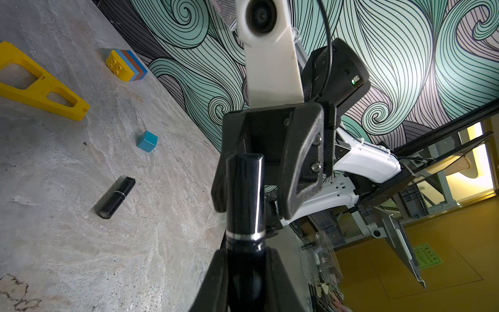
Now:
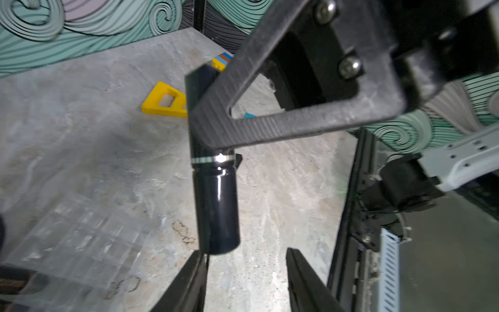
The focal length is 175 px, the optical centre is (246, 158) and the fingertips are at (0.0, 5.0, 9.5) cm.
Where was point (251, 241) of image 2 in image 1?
[132, 284]
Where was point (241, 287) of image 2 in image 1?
out of view
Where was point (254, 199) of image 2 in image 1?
[142, 232]
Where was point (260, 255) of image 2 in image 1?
[142, 299]
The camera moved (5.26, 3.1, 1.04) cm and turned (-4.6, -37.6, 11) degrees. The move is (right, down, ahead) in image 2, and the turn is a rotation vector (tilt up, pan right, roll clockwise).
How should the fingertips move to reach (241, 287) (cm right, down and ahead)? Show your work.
Match in image 1: out of view, so can't triangulate
Depth ≈ 27.0 cm
Right of the camera ≈ -0.7 cm
Down from the camera ≈ 18.6 cm
From the fingertips = (right, down, depth) − fingertips = (-0.7, 18.6, 27.0) − (0.0, 5.0, 9.5) = (-0.7, 13.6, 17.5) cm
Between the fingers? no
